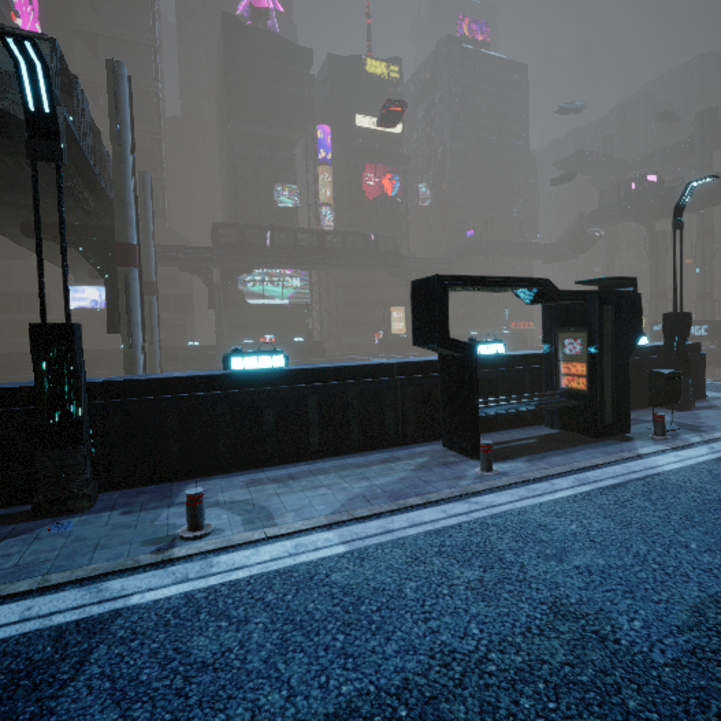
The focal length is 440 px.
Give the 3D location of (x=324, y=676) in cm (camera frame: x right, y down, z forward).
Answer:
(-27, 251, 359)

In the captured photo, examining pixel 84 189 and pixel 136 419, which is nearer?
pixel 136 419

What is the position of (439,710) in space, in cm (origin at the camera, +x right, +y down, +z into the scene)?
(58, 250, 318)

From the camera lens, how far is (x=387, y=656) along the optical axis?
375cm

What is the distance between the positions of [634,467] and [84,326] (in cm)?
6346

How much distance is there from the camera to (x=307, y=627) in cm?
420

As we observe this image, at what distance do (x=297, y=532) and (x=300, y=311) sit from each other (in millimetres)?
57528

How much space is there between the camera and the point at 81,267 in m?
32.6

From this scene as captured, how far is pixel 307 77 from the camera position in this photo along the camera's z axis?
61.2 m

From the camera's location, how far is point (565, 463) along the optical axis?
853cm

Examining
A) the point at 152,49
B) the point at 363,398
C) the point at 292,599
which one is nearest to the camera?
the point at 292,599

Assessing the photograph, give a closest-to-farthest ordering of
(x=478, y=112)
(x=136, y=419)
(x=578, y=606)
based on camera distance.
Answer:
(x=578, y=606) < (x=136, y=419) < (x=478, y=112)

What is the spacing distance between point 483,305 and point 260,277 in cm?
3683

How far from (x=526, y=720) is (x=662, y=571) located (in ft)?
8.92

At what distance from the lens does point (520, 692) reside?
3267 mm

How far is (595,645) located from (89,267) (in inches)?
1463

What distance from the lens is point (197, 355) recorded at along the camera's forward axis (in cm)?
4845

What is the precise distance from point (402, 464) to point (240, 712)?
597 cm

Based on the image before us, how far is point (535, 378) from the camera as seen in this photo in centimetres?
1183

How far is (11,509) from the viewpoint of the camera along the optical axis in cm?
770

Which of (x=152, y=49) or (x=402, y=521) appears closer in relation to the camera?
(x=402, y=521)

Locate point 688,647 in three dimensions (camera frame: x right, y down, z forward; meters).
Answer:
(2.75, 2.40, 3.56)

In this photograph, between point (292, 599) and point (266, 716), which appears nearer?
point (266, 716)
